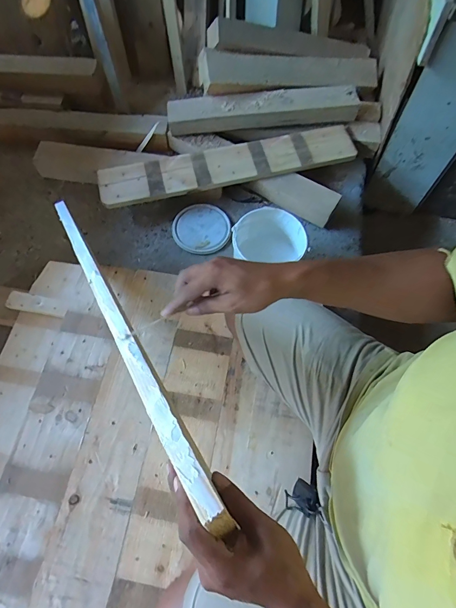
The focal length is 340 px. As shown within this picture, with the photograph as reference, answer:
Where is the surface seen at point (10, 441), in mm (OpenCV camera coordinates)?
(-471, 298, 726)

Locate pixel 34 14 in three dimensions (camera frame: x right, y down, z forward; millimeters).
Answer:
(-675, -1010, 1176)

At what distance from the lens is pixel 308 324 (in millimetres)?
612

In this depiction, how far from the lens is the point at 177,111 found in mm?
1104

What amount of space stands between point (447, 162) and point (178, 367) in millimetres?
1218

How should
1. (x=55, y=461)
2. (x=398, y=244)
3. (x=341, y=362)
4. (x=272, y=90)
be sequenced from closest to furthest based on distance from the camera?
(x=341, y=362), (x=55, y=461), (x=272, y=90), (x=398, y=244)

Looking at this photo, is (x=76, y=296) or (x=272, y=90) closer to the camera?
(x=76, y=296)

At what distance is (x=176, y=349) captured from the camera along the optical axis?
762 millimetres

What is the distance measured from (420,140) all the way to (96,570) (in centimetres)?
146.1

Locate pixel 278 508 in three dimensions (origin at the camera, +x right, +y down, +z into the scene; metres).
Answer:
(0.096, 0.390, 0.643)

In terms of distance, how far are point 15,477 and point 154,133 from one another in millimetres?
1064

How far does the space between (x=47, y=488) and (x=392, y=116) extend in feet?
4.38

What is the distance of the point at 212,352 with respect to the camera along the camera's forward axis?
764 mm

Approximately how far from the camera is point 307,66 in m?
1.14

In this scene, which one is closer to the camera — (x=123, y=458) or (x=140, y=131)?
(x=123, y=458)

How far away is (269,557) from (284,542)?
0.073 feet

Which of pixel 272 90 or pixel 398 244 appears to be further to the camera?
pixel 398 244

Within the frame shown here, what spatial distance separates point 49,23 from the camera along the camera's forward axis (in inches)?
47.08

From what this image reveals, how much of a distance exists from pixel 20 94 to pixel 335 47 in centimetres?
117.8

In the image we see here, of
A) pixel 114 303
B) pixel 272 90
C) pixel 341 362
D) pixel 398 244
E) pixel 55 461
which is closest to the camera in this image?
pixel 114 303

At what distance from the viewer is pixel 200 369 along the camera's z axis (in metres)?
0.75

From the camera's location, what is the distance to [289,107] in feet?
3.61

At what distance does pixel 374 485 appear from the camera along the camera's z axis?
305 millimetres
